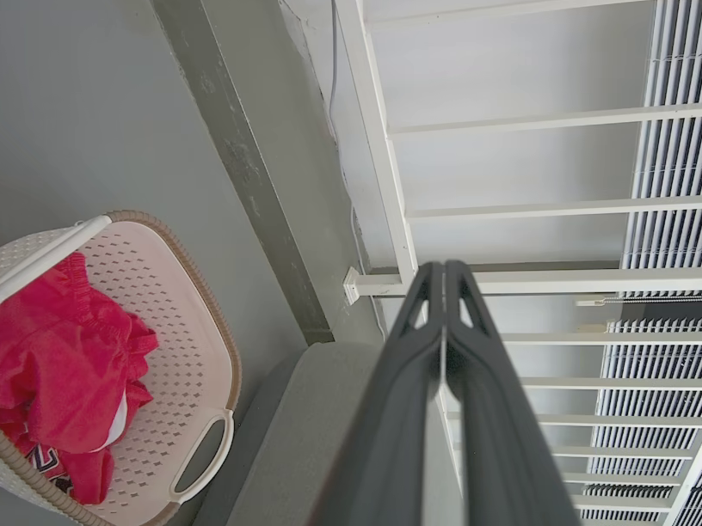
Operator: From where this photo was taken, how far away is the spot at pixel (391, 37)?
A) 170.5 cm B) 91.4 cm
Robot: B
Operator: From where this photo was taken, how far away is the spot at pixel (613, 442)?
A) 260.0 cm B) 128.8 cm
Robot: B
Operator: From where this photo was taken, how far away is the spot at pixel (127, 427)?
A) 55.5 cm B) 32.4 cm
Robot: A
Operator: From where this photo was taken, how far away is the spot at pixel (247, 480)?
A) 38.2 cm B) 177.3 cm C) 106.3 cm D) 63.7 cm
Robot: D
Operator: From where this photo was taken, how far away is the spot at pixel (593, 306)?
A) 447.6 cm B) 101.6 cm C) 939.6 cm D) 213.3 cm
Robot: B
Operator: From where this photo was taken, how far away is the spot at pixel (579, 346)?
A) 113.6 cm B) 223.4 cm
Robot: A
